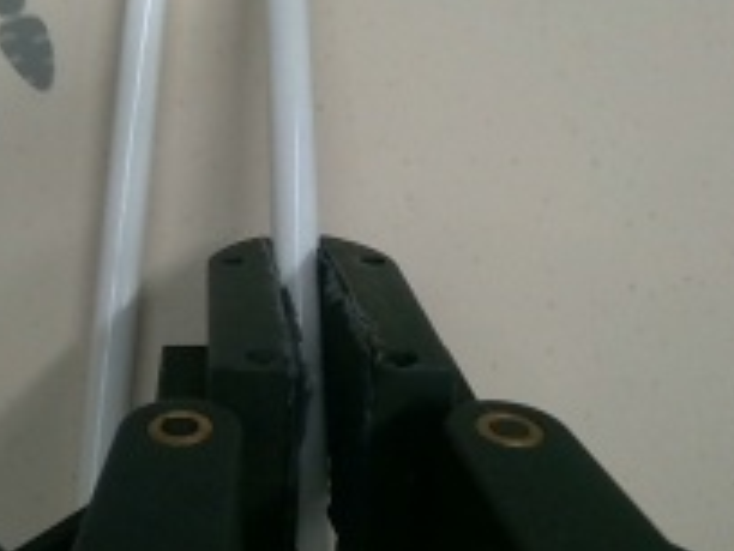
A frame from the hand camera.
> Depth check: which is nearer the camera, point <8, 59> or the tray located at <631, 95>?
point <8, 59>
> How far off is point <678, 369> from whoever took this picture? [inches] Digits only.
5.4
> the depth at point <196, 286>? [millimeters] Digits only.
116
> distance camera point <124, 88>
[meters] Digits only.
0.124
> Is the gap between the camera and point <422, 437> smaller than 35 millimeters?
no
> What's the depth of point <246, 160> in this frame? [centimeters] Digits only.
12.7
